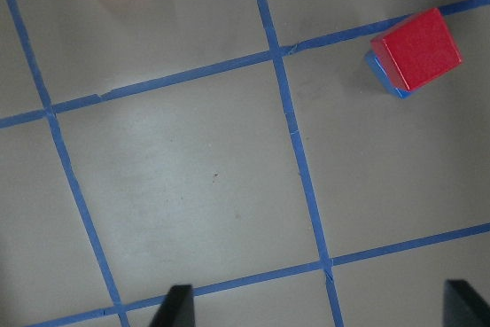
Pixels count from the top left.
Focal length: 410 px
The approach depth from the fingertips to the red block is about 183 mm.
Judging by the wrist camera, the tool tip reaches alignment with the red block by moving up.
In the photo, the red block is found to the right of the gripper.
